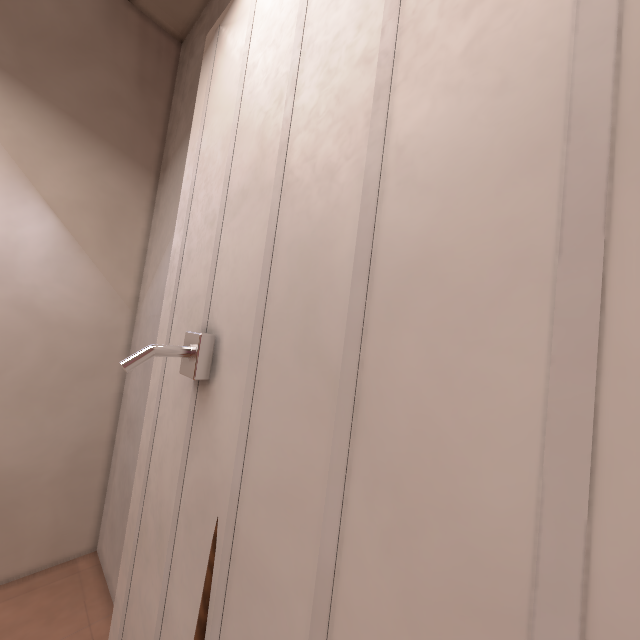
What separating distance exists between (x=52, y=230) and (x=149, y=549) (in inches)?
50.98

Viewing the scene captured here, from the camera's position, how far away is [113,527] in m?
1.27

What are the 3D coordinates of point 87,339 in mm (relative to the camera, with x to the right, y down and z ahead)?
(-1077, 90, 1329)

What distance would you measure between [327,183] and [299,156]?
0.12 m

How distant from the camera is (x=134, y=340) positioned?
56.25 inches

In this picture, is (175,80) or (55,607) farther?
(175,80)

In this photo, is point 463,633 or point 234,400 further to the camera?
point 234,400

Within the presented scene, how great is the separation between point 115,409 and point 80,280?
0.64m

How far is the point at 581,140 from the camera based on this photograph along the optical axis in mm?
267

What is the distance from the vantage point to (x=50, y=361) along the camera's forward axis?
48.89 inches

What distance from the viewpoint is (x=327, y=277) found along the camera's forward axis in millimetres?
469

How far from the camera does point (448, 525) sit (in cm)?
30.1

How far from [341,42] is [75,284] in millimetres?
1415

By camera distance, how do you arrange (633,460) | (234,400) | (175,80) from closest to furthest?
(633,460) → (234,400) → (175,80)

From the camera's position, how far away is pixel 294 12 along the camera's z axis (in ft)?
2.14

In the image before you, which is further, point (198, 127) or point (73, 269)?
point (73, 269)

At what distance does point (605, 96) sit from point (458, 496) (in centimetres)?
40.4

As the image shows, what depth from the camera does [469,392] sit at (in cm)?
30.5

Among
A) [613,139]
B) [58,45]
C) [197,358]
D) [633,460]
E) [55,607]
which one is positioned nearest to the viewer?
[633,460]

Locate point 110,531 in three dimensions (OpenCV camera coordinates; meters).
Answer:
(-0.941, 0.950, 1.289)

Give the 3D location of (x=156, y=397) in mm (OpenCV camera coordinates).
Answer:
(-516, 245, 906)

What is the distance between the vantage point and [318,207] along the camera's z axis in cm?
50.7

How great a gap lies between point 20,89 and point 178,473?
160.4 cm
